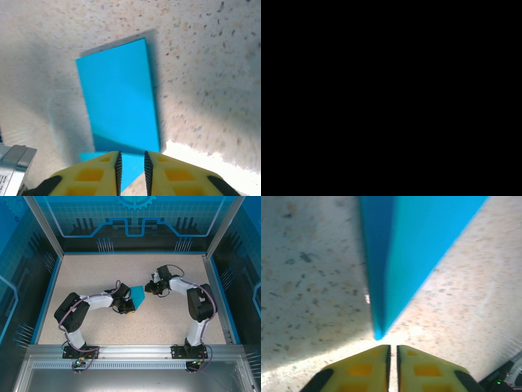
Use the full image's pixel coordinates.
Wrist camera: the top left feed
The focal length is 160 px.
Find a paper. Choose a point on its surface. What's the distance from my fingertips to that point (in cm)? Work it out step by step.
Where the fingertips would meet: at (133, 158), depth ≈ 9.3 cm
Paper: at (118, 106), depth ≈ 15.2 cm
Ahead = object depth − fingertip depth = 15.2 − 9.3 = 5.9 cm
Right of the fingertips ≈ -1.3 cm
Down from the fingertips ≈ -2.8 cm
Distance = √(ahead² + right² + down²) = √(5.9² + (-1.3)² + (-2.8)²) = 6.7 cm
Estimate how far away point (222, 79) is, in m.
0.099
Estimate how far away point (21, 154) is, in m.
0.156
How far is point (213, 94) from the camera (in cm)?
10.4
